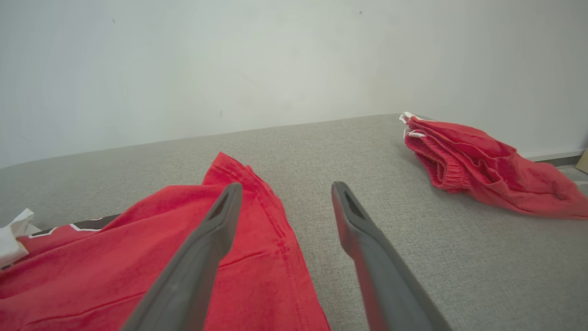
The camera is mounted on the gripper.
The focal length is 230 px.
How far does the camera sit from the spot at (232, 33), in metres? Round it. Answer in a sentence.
Along the camera's viewing axis, the spot at (232, 33) is 0.53 m out.

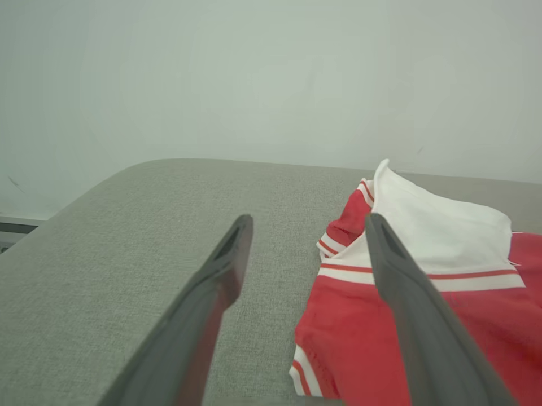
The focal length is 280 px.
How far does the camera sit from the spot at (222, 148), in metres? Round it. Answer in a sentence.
Along the camera's viewing axis, the spot at (222, 148) is 0.68 m out.

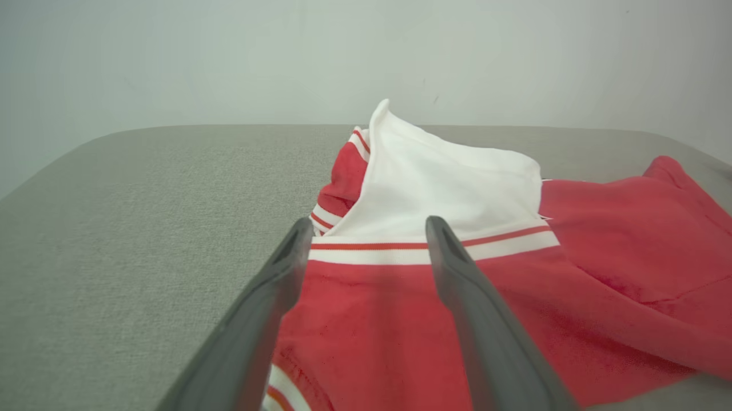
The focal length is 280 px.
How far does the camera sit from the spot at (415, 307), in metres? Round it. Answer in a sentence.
Along the camera's viewing axis, the spot at (415, 307) is 0.14 m out.

